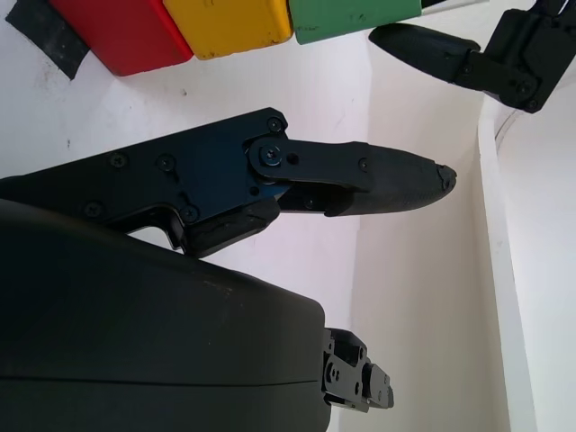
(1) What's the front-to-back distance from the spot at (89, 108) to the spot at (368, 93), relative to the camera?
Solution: by 71.8 cm
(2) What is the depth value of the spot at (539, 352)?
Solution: It's about 62.2 cm away.
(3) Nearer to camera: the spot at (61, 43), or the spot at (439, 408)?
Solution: That's the spot at (61, 43).
